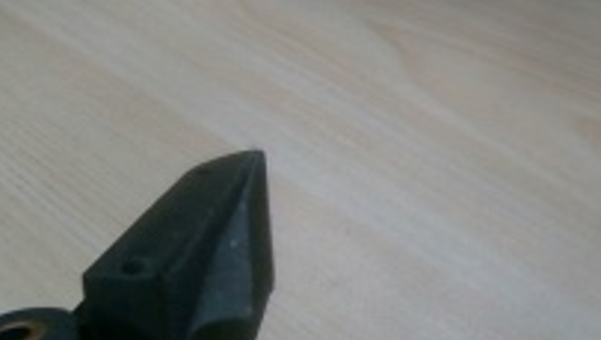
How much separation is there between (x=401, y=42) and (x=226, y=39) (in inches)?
2.65

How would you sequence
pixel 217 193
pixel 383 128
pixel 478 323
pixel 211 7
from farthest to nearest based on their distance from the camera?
pixel 211 7 → pixel 383 128 → pixel 478 323 → pixel 217 193

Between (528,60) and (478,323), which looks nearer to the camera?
(478,323)

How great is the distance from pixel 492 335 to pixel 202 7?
0.18 m

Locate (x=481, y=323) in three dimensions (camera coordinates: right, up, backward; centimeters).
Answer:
(4.4, -3.8, -15.3)

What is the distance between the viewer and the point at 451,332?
15.4 centimetres

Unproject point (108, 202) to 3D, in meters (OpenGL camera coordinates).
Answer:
(-0.057, -0.010, -0.212)

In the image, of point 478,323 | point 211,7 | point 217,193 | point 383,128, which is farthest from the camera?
point 211,7

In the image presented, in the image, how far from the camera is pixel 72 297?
191 mm

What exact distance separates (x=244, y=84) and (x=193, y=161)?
0.115ft

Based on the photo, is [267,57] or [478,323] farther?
[267,57]

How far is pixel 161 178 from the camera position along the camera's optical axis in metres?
0.21

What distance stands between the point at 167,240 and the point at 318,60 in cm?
16.2

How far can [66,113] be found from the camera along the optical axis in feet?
0.80

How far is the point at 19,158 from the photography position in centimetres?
23.5

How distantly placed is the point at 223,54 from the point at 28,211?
0.08 m

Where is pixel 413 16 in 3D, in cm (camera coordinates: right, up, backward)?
(4.2, 5.7, -23.4)

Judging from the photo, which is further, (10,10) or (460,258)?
(10,10)

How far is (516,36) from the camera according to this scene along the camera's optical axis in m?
0.21

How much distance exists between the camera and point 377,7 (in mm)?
241

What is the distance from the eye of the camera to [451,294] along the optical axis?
0.16 metres

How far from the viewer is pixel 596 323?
14.5 cm

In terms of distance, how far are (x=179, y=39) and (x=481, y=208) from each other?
14.0cm
